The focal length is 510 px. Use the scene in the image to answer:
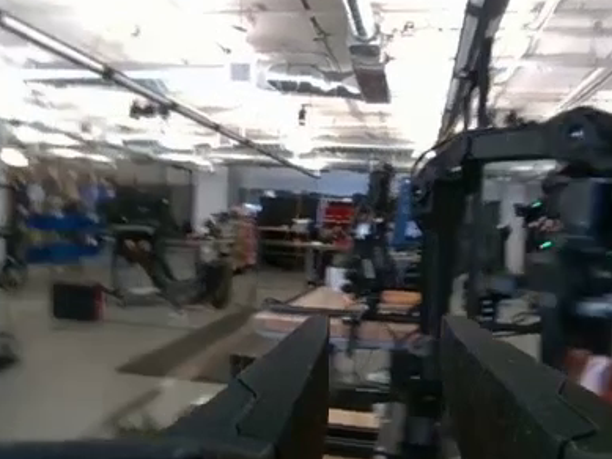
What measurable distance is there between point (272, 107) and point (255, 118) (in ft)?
0.75

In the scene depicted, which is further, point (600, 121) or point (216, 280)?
point (216, 280)

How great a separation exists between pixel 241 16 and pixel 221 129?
1723 millimetres

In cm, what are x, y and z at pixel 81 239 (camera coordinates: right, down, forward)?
(-237.4, 11.4, 558.2)

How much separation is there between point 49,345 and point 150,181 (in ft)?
6.53

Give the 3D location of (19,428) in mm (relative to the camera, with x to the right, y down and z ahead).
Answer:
(-1543, 1078, 2813)

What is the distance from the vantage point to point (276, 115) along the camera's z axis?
567.3 centimetres

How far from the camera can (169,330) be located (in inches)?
199.01

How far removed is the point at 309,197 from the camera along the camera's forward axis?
5689 mm

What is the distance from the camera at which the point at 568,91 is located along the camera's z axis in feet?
15.03

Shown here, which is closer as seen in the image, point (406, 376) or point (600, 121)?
point (600, 121)

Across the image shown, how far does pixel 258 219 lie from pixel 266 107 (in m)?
1.21

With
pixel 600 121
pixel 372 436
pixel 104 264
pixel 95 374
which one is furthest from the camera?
pixel 104 264

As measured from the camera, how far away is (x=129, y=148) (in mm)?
5665

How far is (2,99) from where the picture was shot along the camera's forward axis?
5.39 meters

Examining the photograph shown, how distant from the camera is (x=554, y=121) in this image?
531mm

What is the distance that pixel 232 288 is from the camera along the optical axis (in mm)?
5646

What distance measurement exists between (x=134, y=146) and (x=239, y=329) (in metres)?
2.29

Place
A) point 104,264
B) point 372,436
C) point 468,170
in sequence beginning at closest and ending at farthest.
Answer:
point 468,170 < point 372,436 < point 104,264

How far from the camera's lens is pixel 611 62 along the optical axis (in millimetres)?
4028

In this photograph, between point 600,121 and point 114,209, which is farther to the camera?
point 114,209

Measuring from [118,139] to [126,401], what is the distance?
330.3 centimetres

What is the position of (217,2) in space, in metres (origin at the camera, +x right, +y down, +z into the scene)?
(-0.661, -1.726, 3.995)
